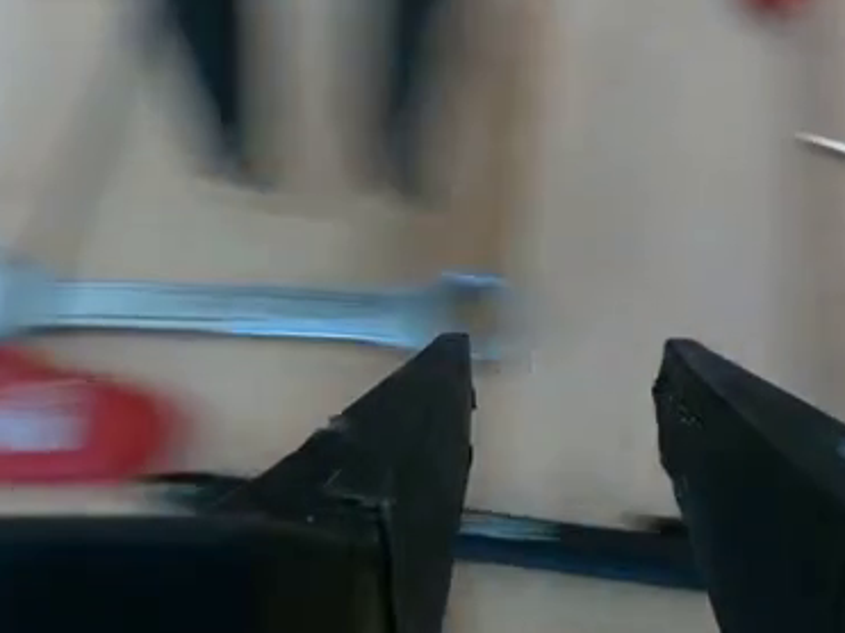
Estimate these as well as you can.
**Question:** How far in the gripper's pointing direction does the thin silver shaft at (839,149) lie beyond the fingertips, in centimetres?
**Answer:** Roughly 10.3 centimetres

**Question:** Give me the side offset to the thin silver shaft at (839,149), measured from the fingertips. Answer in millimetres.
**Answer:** Right 84 millimetres

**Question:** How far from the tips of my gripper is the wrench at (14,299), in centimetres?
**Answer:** Roughly 13.6 centimetres

